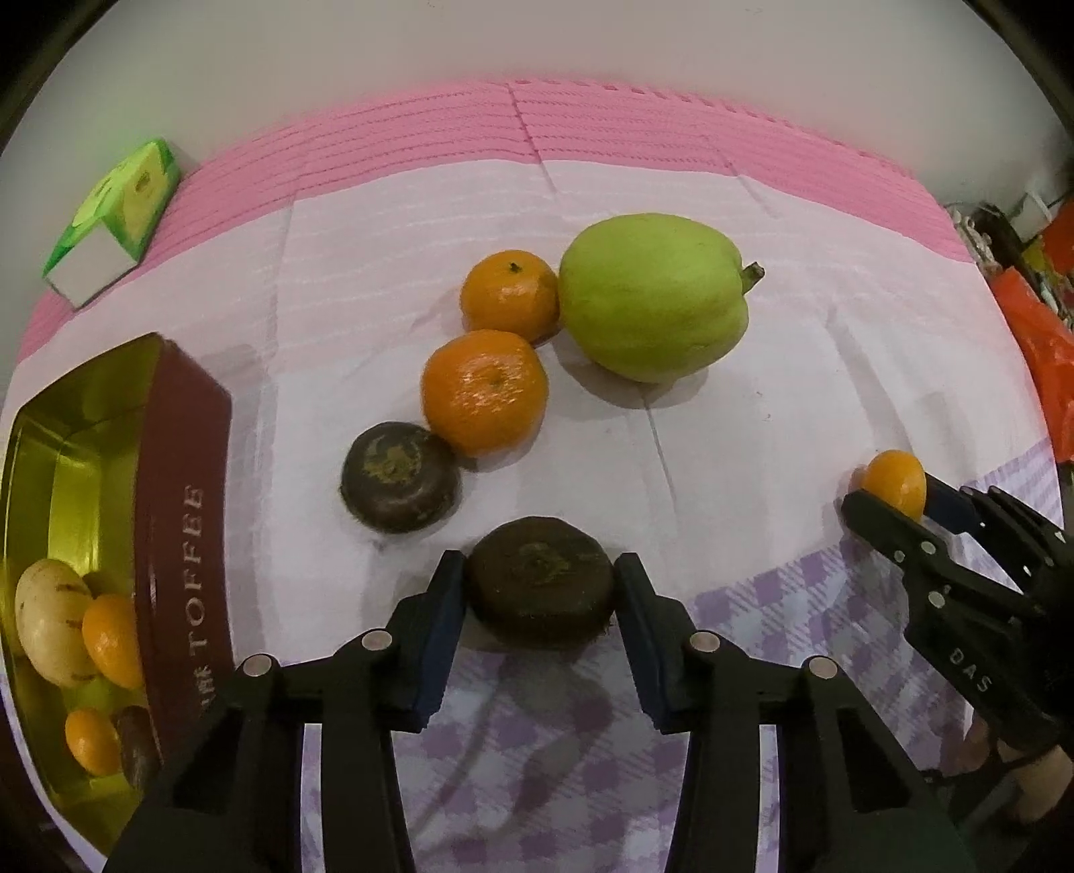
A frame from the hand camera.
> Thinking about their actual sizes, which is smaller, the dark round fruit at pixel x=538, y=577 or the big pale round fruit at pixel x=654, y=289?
The dark round fruit
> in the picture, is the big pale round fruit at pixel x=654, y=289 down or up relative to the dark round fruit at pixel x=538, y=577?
Up
